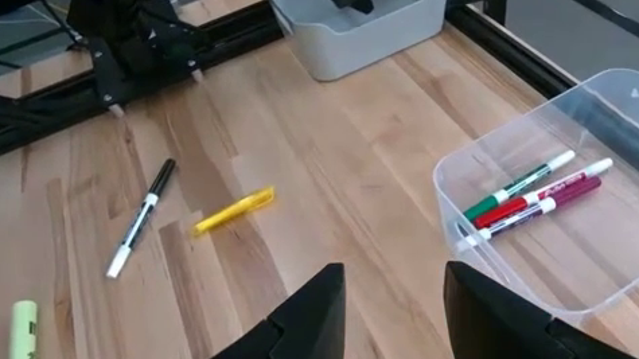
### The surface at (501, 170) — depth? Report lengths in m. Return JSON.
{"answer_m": 0.391}

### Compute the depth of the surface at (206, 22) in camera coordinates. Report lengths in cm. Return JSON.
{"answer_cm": 67.0}

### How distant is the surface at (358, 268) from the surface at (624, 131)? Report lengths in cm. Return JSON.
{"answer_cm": 26.1}

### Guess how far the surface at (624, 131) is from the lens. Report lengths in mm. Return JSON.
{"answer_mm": 358}

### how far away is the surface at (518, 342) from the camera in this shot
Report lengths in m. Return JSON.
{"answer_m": 0.062}

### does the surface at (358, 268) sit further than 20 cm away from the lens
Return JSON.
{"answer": true}

